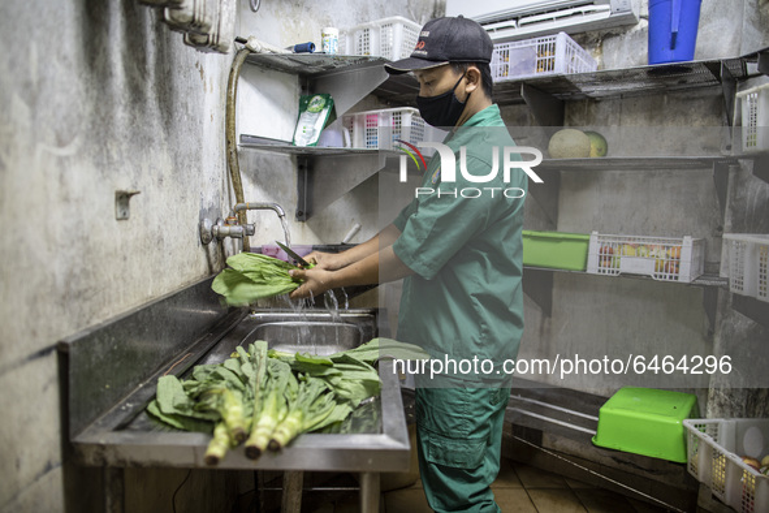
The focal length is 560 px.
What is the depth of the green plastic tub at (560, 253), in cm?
282.8
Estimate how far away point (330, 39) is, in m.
2.684
